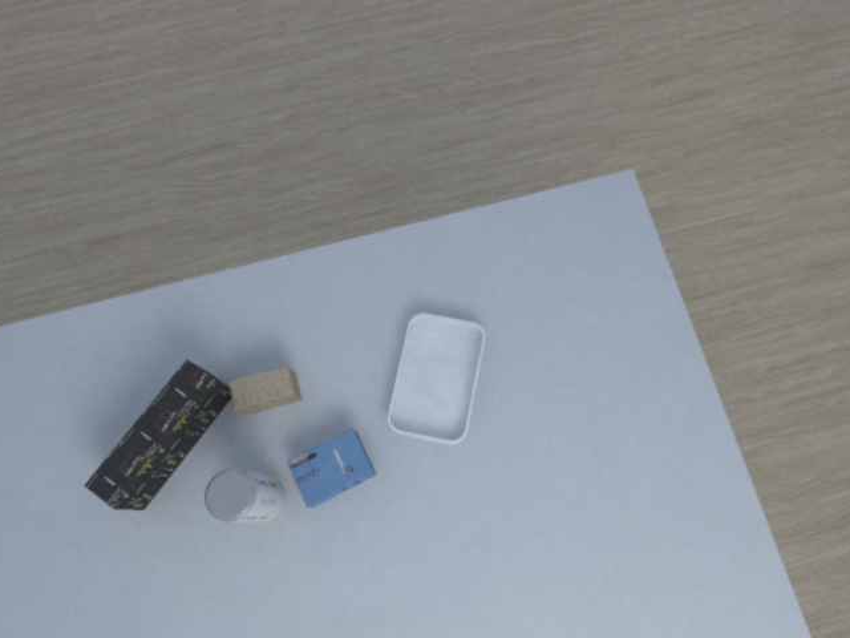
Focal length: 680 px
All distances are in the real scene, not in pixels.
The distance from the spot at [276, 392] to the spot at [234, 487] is 143 mm.
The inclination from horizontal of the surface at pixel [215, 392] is 89 deg.
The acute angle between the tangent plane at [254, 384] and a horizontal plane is 0 deg.
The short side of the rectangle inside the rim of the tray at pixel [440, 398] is 93 mm.
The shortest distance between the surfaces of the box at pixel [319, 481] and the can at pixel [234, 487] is 20 mm.
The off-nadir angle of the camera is 17 deg.
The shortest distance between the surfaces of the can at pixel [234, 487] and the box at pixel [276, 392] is 78 mm.
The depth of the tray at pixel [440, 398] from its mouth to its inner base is 14 mm.
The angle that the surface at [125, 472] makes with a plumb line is 90 deg.
